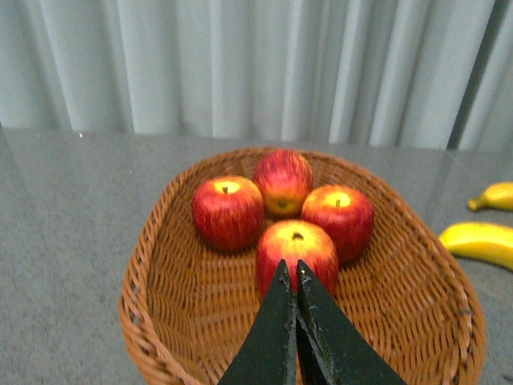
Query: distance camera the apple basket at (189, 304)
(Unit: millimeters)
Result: The z-distance from the camera to the apple basket at (189, 304) is 260 mm.
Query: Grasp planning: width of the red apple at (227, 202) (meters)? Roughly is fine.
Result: Edge to edge, the red apple at (227, 202) spans 0.07 m.
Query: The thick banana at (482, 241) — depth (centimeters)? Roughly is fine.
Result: The distance from the camera to the thick banana at (482, 241) is 33 cm.
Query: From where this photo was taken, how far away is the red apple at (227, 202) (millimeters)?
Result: Looking through the camera, the red apple at (227, 202) is about 289 mm away.
